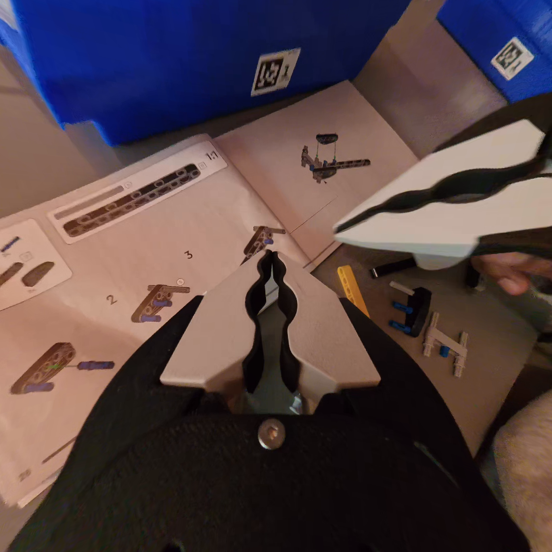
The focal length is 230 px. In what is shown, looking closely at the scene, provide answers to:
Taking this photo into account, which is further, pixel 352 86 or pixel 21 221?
pixel 352 86

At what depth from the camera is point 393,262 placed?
20.3 cm

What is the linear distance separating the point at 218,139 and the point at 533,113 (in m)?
0.184

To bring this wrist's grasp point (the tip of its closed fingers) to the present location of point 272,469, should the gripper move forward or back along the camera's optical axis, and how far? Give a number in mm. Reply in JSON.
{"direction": "back", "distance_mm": 108}

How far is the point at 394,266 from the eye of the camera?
0.193m

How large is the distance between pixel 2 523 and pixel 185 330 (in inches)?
4.83

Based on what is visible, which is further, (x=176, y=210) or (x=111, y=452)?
(x=176, y=210)

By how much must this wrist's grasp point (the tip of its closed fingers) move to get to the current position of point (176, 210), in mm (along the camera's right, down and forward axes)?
(-62, -26, -10)

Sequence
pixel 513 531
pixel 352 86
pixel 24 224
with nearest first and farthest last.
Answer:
pixel 513 531, pixel 24 224, pixel 352 86

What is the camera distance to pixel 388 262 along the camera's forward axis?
20.1 centimetres

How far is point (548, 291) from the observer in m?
0.166

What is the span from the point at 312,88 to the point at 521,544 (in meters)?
0.296

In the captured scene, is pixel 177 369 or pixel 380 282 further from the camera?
pixel 380 282

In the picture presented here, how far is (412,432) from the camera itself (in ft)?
0.178

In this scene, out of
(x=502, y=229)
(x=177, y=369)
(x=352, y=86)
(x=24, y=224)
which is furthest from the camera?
(x=352, y=86)

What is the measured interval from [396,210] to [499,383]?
7.62 inches

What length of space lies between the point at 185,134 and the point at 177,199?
0.067m

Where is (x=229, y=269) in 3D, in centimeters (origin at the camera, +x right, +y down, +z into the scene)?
(-2.9, -0.4, 14.3)

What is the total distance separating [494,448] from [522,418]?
0.124ft

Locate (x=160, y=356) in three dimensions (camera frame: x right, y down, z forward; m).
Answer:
(-0.035, 0.025, 0.071)

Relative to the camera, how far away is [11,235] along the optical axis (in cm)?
12.3

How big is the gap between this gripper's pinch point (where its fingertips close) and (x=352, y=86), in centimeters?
22.6

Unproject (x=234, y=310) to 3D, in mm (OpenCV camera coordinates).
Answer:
(-16, 13, 89)

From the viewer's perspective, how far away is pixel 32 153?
141mm

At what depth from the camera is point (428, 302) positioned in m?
0.183

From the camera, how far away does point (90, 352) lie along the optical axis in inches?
4.67

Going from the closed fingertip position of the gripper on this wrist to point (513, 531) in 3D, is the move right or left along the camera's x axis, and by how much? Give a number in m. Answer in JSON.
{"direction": "right", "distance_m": 0.042}
